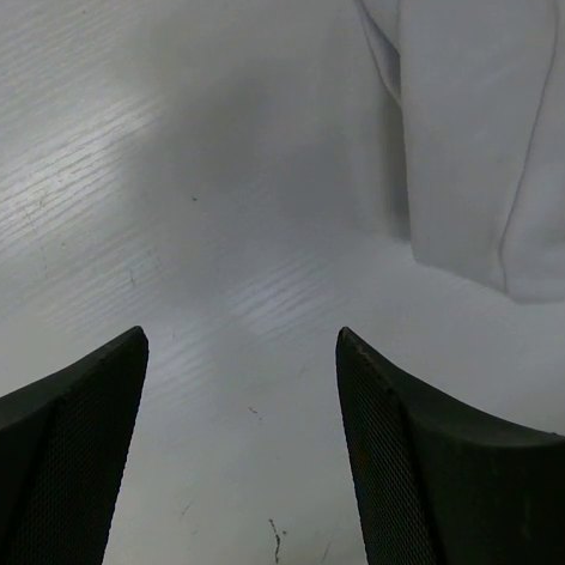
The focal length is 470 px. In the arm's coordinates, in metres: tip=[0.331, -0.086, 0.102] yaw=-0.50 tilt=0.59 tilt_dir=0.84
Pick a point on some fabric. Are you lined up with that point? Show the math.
Fabric: at (514, 85)
Where the gripper would land: (219, 261)
Offset right in the picture: about 0.113 m
Offset up in the picture: about 0.080 m
Picture right, in the arm's axes = (cos(yaw), sin(yaw)) = (cos(-0.50), sin(-0.50)) = (0.878, -0.479)
Picture up, in the arm's axes = (-sin(yaw), cos(yaw)) = (0.479, 0.878)
Move = offset right * picture right + offset up * picture up = 0.113 * (0.878, -0.479) + 0.080 * (0.479, 0.878) = (0.138, 0.016) m
Target = tip + move = (0.331, -0.086) + (0.138, 0.016) = (0.469, -0.070) m
Length of the move = sqrt(0.138^2 + 0.016^2) = 0.139 m
Lined up (within 0.02 m)? 0.139 >= 0.02, so no
